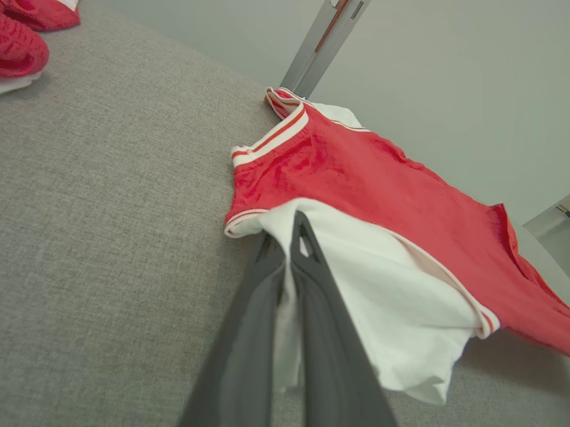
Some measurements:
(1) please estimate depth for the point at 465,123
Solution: Estimated at 76.1 cm.
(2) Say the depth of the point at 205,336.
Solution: Around 14.0 cm.
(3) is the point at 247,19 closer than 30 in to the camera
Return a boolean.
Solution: true
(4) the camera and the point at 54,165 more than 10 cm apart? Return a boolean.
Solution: true
